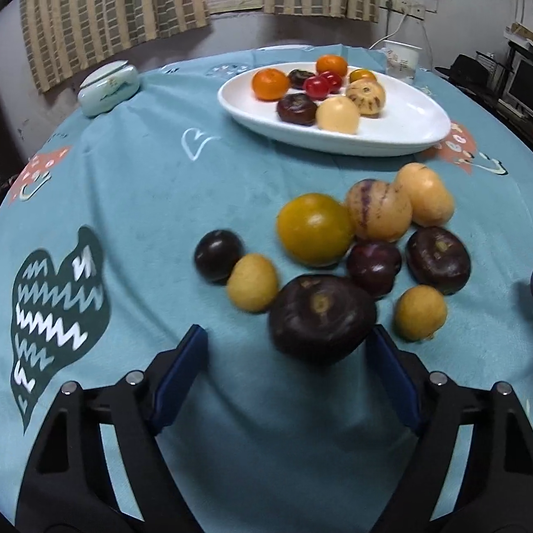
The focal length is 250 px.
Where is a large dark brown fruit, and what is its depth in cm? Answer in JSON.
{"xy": [321, 315], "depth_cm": 10.4}
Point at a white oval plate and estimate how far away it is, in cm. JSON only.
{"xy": [412, 123], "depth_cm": 23.3}
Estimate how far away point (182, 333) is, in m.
0.117
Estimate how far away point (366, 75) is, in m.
0.252
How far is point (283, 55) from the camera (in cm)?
40.3
